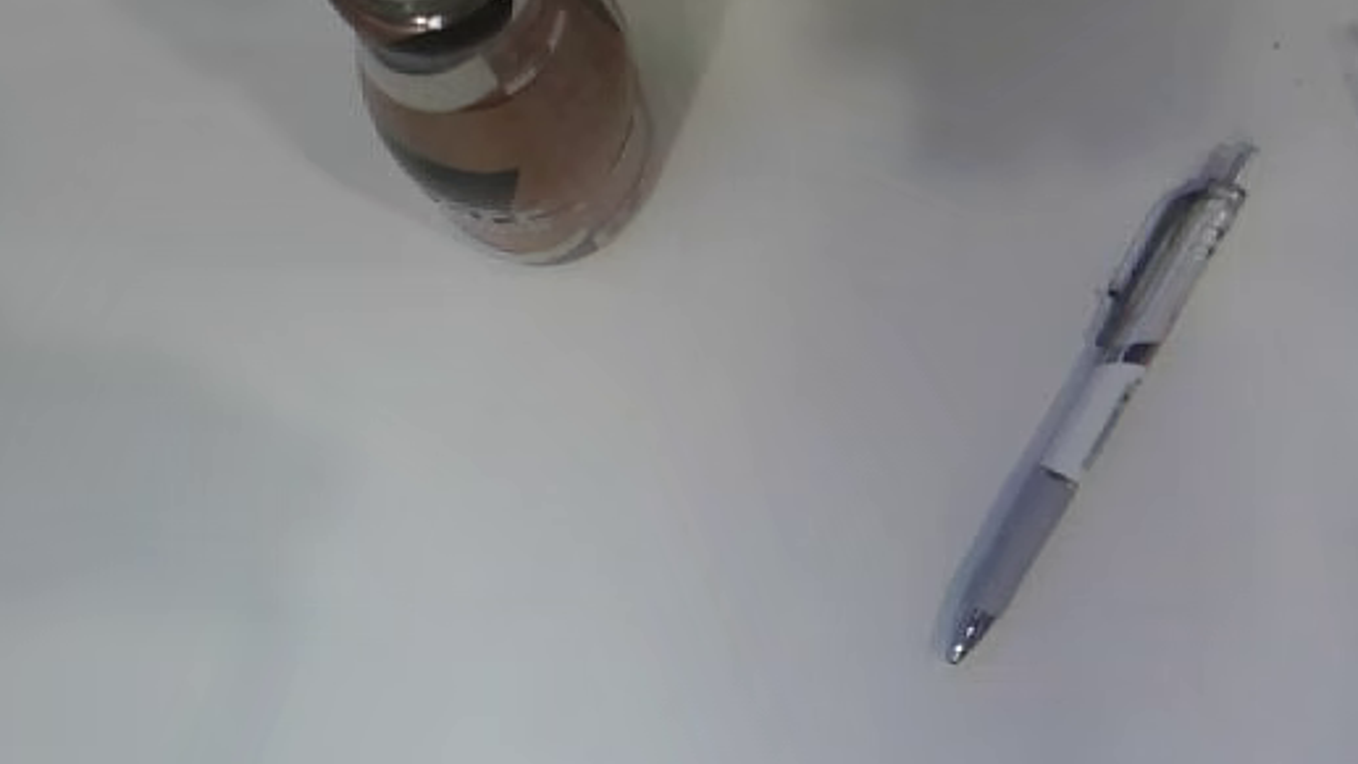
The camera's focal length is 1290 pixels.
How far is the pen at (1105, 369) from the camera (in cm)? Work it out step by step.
True size ≈ 14.8 cm
Opposite edges: (945, 650), (1233, 146)
Size in the image = √((1233 − 945)² + (650 − 146)²) = 580 px
Depth = focal length × true size / size in the image = 1290 × 14.8 / 580 = 32.9 cm
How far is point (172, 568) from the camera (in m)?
0.362
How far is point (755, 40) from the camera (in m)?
0.341
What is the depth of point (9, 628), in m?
0.367
